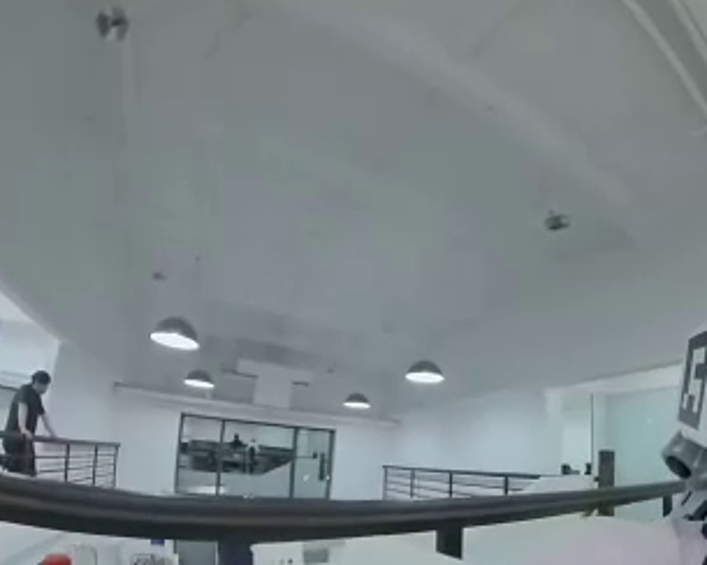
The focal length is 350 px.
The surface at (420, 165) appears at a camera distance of 3.23 m.
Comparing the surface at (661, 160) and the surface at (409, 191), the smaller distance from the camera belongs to the surface at (661, 160).
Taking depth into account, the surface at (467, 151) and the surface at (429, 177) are 0.45 m apart.
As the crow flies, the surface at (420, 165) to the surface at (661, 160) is 2.09 m.
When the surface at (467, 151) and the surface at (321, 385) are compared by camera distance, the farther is the surface at (321, 385).
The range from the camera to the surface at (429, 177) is 3.31 m.
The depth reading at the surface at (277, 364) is 6.81 m.
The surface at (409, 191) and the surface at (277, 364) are 4.53 m apart.
